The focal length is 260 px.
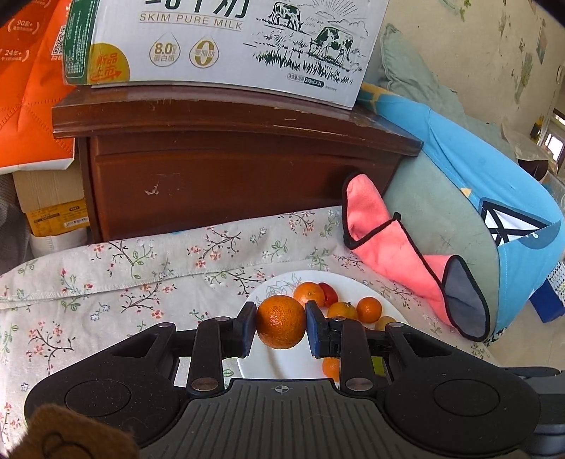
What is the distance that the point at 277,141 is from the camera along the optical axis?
0.27m

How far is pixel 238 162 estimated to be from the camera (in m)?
0.27

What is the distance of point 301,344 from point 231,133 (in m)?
0.21

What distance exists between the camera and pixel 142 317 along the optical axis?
21.5cm

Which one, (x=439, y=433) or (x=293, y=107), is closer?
(x=439, y=433)

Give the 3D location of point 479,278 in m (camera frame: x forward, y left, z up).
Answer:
(0.317, -0.298, -0.053)

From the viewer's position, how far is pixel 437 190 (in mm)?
368

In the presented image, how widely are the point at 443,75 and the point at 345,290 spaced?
1.04 meters

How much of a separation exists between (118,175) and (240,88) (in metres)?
0.16

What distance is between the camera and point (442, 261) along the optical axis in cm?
34.9

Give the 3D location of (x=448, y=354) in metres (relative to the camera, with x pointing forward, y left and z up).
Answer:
(0.070, -0.055, -0.037)

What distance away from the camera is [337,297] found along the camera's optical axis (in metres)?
0.30

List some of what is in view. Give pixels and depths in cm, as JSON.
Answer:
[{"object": "blue cushion", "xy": [476, 170], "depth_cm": 30.1}, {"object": "white plate", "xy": [282, 367], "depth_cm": 21.2}]

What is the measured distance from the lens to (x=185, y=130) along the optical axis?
0.659 ft

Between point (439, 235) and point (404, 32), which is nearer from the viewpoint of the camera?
point (439, 235)

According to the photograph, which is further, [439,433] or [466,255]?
[466,255]

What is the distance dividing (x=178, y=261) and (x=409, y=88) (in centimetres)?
66.6

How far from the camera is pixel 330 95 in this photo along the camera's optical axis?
0.31 meters
